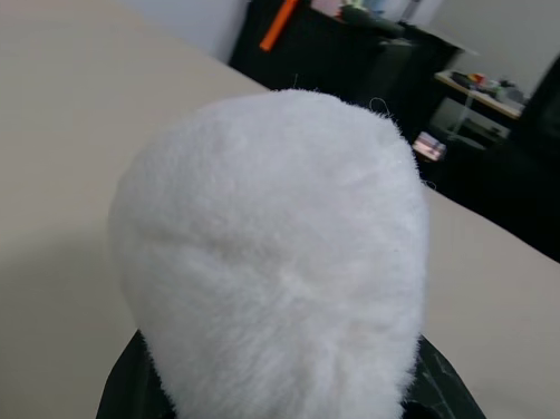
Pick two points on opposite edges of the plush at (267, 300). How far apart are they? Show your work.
Actual size ≈ 4.8 cm
Edge pixels: (147, 347), (427, 239)
Apparent size = √((427 − 147)² + (347 − 239)²) = 300 px
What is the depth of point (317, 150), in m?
0.070
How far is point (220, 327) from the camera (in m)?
0.060
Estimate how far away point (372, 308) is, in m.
0.062
